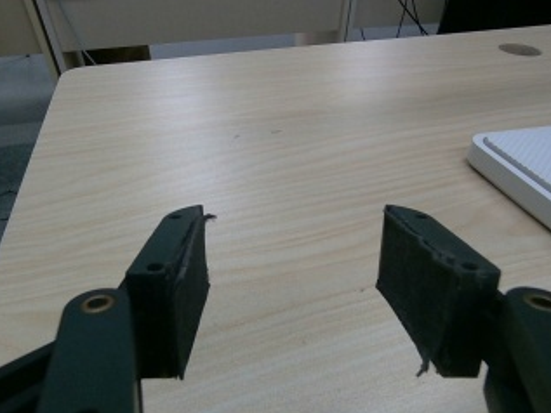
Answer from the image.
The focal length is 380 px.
1. Guess how far point (336, 243) is from the lens. [mm]
213
2. Guess how far point (299, 314) is from the lens. [mm]
177
3. Point (397, 327) — depth, in mm?
173
4. Is point (13, 144) less than 1000 millimeters from the camera? True or false?
false
5. Please report the distance between the lens and point (303, 21). [mm]
1627
6. Which of these two is further from the camera: point (259, 372), point (152, 278)?
point (259, 372)
